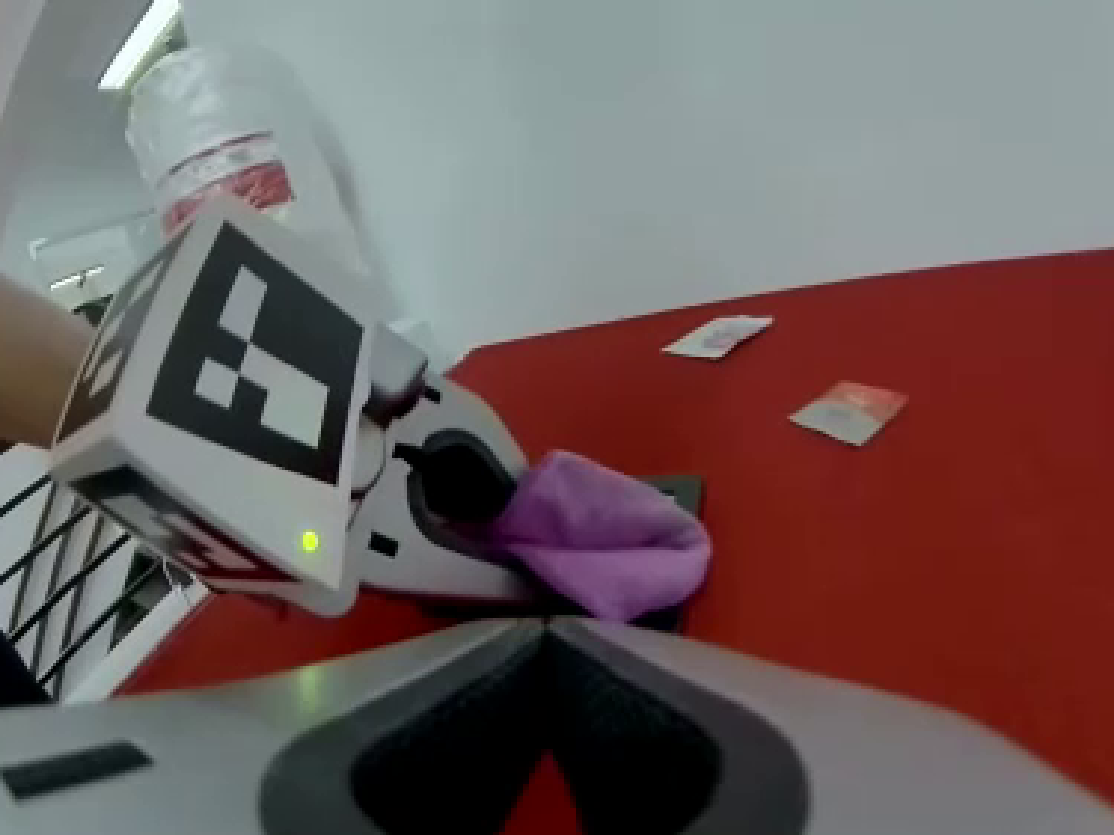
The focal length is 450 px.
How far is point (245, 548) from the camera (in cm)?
8.8
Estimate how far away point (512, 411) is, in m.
0.478
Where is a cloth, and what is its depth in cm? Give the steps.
Location: (601, 527)
Endpoints: (521, 485), (688, 592)
Apparent size = sqrt((688 - 521)^2 + (592 - 485)^2) = 198 px
True size ≈ 8.8 cm
Distance = focal length * true size / apparent size = 450 * 8.8 / 198 = 20.0 cm
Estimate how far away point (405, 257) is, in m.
0.713
